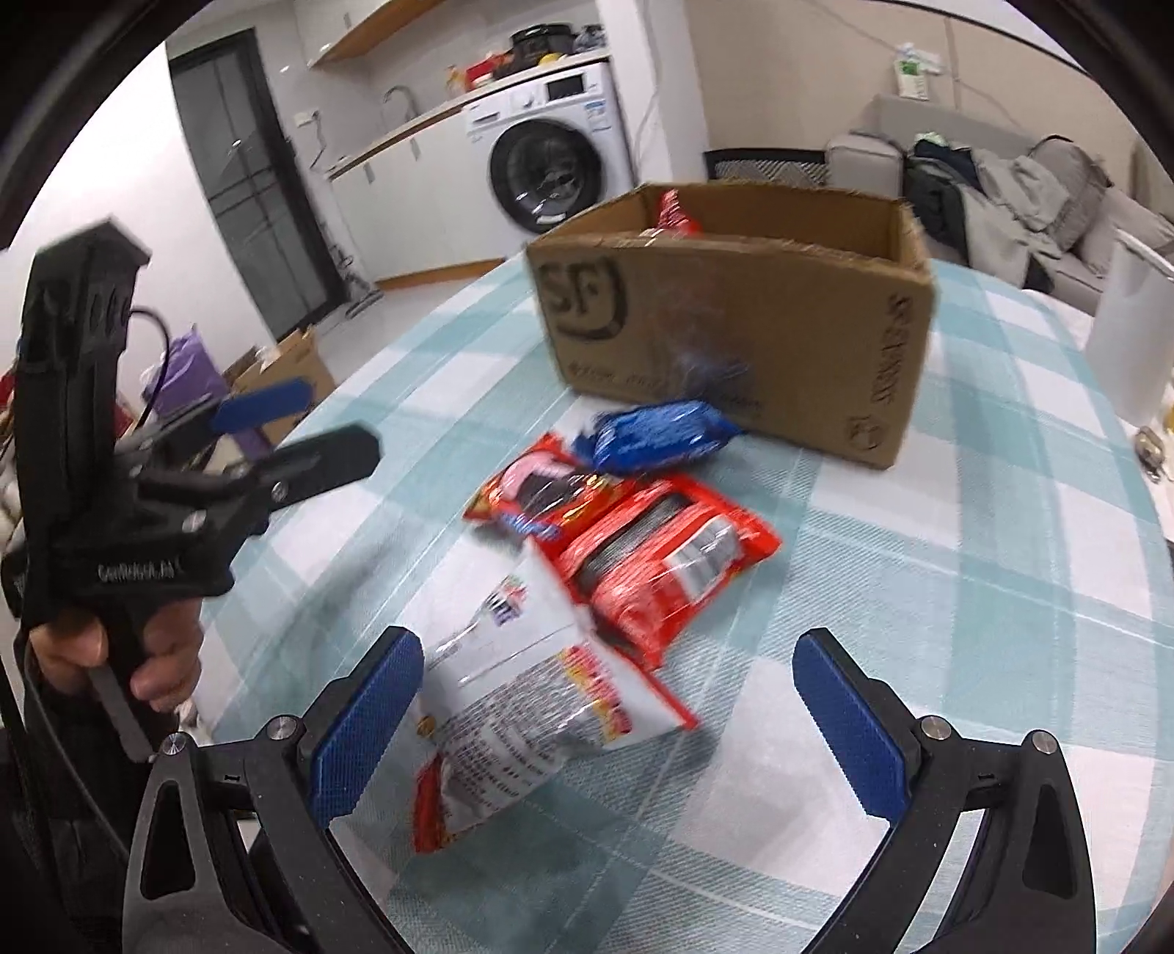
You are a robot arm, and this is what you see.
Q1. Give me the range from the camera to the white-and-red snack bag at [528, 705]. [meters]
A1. 0.112

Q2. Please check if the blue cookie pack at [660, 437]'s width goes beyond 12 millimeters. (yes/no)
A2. yes

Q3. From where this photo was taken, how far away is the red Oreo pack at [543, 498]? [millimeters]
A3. 189

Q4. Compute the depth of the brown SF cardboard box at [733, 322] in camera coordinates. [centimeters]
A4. 17.7

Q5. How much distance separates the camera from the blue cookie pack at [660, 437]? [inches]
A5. 7.4

